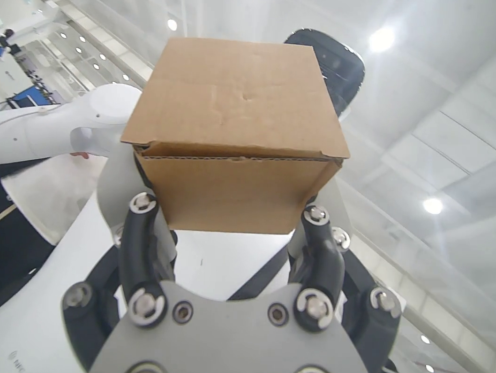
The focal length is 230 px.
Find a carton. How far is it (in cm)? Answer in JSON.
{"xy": [237, 112], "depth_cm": 8.9}
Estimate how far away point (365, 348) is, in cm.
6.1
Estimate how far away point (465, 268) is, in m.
3.239
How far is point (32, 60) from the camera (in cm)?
575.0
